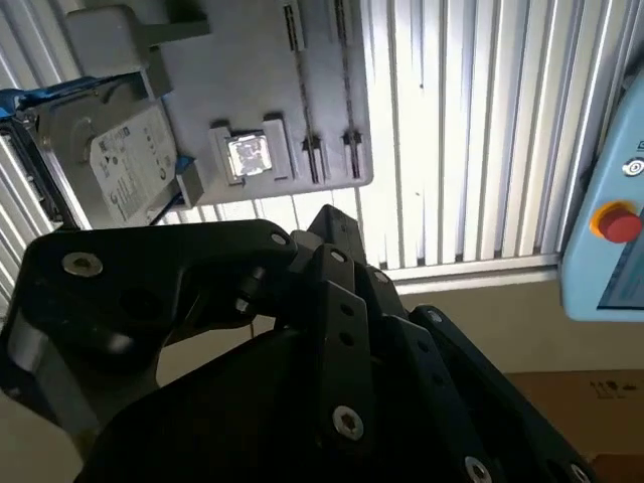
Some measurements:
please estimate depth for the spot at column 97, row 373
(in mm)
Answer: 67 mm
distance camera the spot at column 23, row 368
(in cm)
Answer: 6.9 cm
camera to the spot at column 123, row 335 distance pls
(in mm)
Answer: 65 mm
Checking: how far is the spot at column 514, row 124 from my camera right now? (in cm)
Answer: 34.6 cm
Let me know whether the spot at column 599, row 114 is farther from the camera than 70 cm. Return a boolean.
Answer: false
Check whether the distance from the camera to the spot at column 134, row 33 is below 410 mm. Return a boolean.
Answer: true
